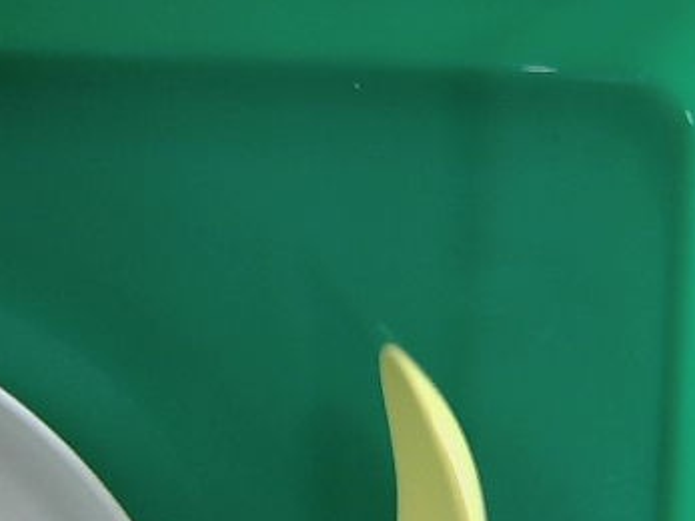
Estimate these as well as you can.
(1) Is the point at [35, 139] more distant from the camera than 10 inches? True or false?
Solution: false
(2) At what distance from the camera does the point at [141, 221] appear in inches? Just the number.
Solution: 6.7
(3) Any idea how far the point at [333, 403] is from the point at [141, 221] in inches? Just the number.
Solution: 1.9
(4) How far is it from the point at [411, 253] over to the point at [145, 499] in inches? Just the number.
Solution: 2.6
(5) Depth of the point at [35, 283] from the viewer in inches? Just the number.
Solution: 6.7
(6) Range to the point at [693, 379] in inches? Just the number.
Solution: 6.7
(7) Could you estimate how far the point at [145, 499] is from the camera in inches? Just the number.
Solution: 6.7
